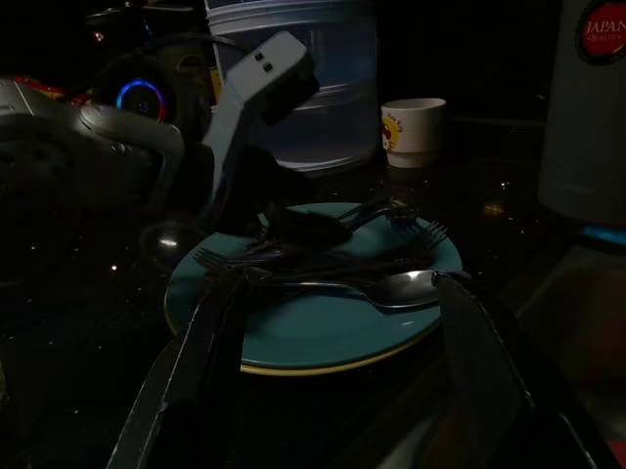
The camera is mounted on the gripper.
the spot at (512, 123) camera depth - 50.5 cm.
the spot at (389, 409)-the spot at (556, 128) closer to camera - The spot at (389, 409).
extra depth of the spot at (382, 115) over the spot at (512, 382) - 46.9 cm.
